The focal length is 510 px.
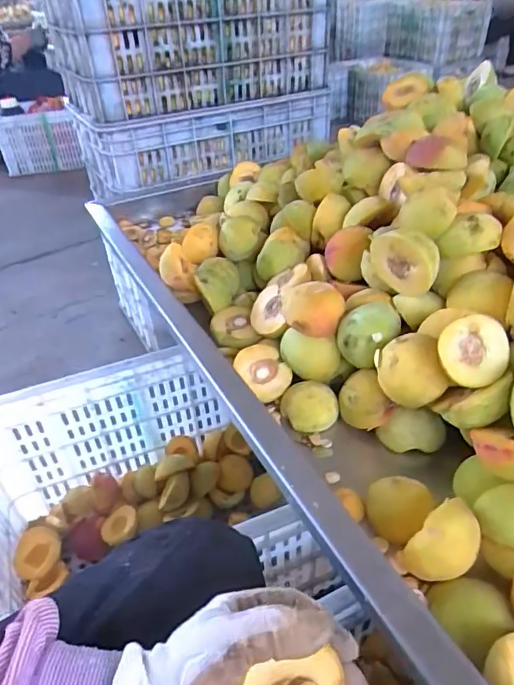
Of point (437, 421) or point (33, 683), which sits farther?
point (437, 421)

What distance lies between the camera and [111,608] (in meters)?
0.297

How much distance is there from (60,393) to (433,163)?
59.8 centimetres

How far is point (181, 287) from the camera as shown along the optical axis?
2.012 feet

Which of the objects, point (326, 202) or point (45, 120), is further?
point (45, 120)

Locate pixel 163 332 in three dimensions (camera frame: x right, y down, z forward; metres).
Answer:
(-0.218, -0.023, 1.185)

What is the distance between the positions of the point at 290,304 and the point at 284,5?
796 mm

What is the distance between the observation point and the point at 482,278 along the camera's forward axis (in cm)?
45.1

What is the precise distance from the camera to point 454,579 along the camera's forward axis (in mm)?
336

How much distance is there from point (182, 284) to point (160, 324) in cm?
57.4

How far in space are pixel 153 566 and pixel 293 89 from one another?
3.393 feet

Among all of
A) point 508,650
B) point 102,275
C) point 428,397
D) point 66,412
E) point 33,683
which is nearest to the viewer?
point 33,683

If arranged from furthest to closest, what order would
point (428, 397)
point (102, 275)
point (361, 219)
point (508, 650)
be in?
point (102, 275) → point (361, 219) → point (428, 397) → point (508, 650)

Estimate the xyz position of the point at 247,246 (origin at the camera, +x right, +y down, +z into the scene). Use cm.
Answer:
(-1.3, -12.6, 66.5)

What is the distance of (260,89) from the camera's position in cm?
102.8

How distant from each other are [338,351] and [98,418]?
482 millimetres

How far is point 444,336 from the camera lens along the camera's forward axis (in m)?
0.398

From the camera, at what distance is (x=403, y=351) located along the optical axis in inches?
16.57

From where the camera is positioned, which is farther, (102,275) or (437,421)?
(102,275)

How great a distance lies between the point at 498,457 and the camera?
35.5 centimetres

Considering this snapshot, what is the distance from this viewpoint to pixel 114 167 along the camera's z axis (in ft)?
3.202

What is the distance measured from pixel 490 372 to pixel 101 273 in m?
1.429

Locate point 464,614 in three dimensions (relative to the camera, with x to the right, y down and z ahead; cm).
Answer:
(12.8, 16.8, 31.3)
